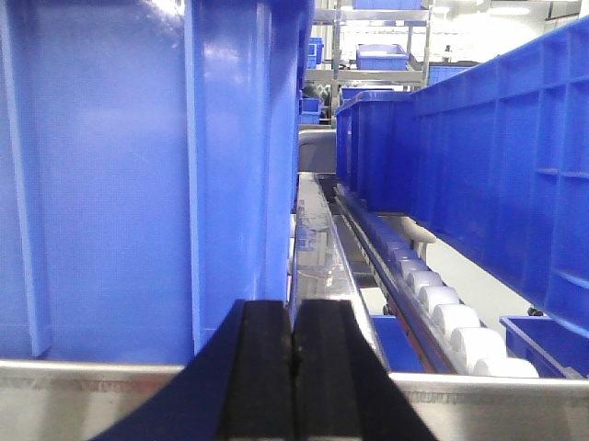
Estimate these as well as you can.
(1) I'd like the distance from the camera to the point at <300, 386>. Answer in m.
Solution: 0.077 m
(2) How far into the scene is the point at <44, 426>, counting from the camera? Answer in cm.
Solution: 19.6 cm
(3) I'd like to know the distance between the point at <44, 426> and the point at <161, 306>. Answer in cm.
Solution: 6.9 cm
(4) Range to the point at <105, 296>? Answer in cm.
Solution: 20.6 cm
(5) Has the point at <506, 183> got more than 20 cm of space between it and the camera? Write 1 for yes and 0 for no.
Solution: 1
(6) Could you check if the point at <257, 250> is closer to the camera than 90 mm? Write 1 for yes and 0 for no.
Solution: 0
